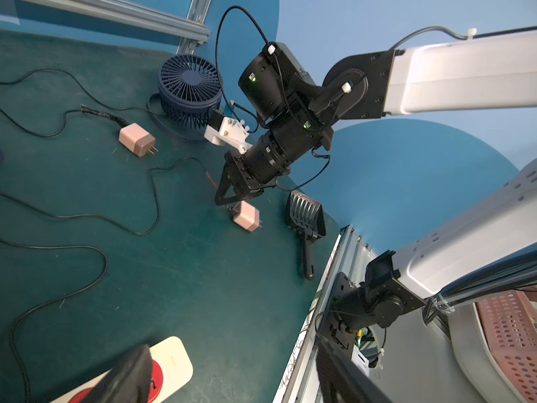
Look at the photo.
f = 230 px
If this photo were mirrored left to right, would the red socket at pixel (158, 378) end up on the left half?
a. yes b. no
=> b
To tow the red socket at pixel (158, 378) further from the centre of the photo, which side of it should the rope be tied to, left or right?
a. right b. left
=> b
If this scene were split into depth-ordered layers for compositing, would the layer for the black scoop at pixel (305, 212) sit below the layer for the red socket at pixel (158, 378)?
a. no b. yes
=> b
